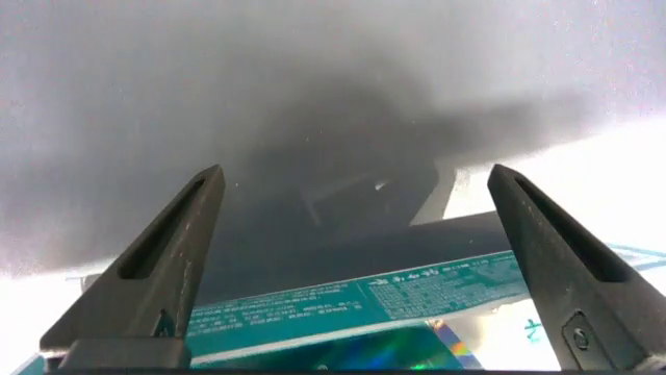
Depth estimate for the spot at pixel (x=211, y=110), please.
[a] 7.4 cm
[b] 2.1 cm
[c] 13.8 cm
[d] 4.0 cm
[c] 13.8 cm

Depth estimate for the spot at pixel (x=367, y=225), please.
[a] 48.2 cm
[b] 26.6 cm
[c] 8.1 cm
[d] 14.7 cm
[d] 14.7 cm

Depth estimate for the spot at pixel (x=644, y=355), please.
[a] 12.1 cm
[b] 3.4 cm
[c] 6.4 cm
[c] 6.4 cm

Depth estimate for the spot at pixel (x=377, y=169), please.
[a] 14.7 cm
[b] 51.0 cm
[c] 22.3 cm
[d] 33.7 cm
[a] 14.7 cm

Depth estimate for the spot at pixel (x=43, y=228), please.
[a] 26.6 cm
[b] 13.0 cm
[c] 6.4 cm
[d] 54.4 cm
[b] 13.0 cm

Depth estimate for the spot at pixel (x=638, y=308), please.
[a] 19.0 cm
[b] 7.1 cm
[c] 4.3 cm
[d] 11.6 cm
[b] 7.1 cm

